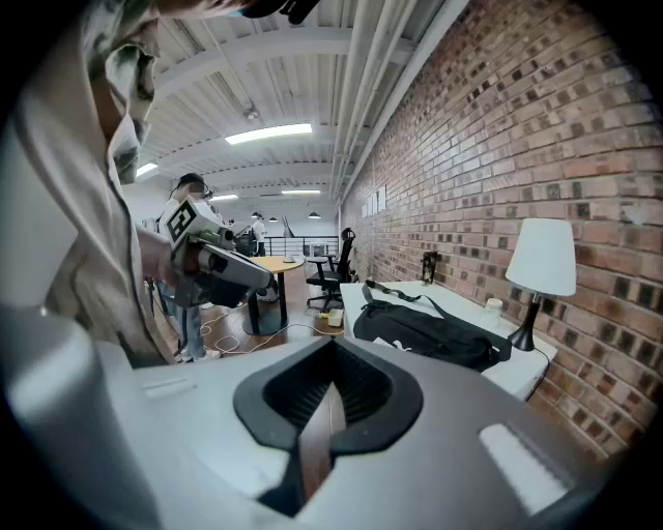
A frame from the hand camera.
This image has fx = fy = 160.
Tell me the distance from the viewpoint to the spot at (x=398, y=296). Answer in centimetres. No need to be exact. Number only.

69

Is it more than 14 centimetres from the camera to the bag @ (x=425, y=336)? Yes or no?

yes

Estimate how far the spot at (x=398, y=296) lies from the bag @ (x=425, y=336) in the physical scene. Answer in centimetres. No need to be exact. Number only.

37

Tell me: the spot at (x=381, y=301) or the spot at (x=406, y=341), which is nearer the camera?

spot at (x=406, y=341)

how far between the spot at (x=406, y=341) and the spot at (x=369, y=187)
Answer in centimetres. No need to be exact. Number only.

253

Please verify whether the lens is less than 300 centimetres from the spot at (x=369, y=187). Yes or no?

yes

